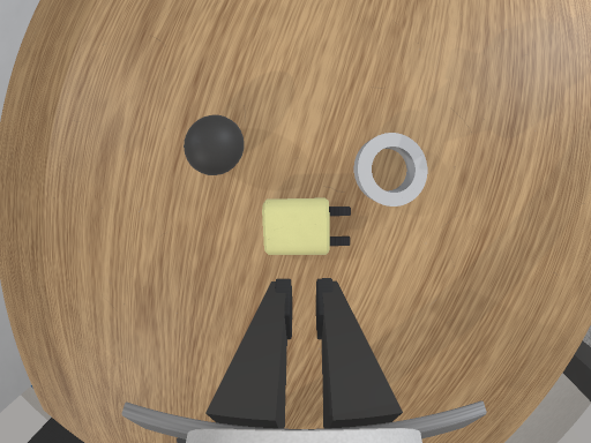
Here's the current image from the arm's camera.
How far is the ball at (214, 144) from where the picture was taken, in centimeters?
15.7
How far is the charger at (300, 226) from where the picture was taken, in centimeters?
18.3
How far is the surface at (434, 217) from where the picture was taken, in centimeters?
19.5
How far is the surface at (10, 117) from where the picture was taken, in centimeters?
20.7
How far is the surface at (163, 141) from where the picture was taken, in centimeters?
20.0
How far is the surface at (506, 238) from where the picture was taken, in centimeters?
19.2
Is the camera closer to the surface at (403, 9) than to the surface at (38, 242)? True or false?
true
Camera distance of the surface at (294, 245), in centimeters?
18.6
